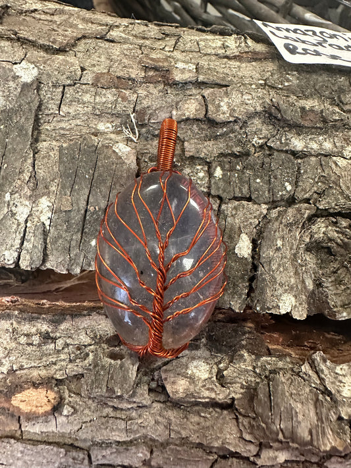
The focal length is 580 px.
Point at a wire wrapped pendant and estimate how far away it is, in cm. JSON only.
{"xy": [161, 259], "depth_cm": 12.0}
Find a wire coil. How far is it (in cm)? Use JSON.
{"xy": [166, 144], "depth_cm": 13.3}
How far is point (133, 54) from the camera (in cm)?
15.5
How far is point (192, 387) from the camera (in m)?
0.13
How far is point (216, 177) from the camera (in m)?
0.14
